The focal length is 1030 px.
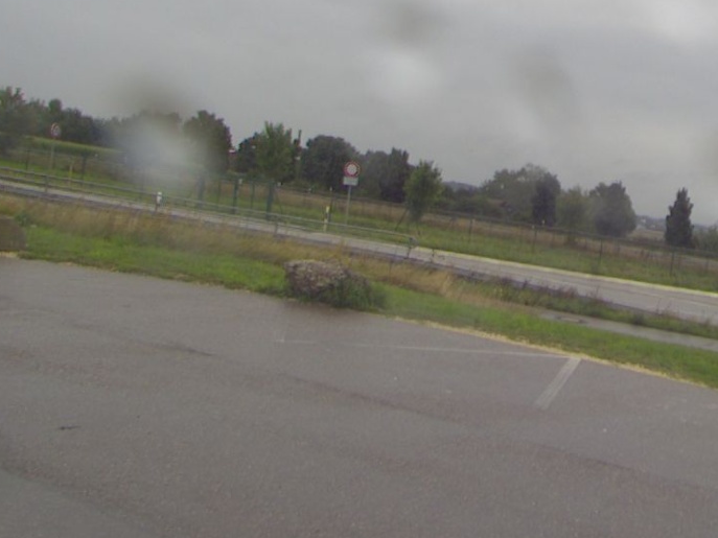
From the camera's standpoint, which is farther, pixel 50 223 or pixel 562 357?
pixel 50 223

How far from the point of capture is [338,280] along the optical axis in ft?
42.0

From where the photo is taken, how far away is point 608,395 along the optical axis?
8669 mm

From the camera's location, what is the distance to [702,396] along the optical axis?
360 inches

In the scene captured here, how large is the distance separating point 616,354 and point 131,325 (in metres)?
5.04

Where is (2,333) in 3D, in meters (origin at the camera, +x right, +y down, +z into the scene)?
(-2.78, 0.49, 9.10)

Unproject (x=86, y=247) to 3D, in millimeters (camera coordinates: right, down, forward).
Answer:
(-3792, -321, 15985)

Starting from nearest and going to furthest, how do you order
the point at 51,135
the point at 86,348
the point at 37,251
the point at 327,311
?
the point at 86,348, the point at 327,311, the point at 37,251, the point at 51,135

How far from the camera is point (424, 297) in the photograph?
1468 cm

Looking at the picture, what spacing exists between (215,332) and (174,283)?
3.46 m

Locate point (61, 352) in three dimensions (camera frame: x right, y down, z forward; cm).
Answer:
(-221, 61, 859)

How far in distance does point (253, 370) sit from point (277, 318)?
120 inches

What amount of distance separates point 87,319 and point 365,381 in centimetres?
317

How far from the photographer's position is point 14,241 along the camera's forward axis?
1479 centimetres

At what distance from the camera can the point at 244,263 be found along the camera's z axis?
16056mm

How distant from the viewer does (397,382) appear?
8.56 m

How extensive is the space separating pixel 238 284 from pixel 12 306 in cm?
378

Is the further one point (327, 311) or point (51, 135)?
point (51, 135)

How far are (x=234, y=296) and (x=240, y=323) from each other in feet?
7.10

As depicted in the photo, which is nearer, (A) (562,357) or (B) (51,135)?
(A) (562,357)

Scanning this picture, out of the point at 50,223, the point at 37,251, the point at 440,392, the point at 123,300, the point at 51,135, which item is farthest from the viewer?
the point at 51,135

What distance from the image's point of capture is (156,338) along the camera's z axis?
31.5 ft

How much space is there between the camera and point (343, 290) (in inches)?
508
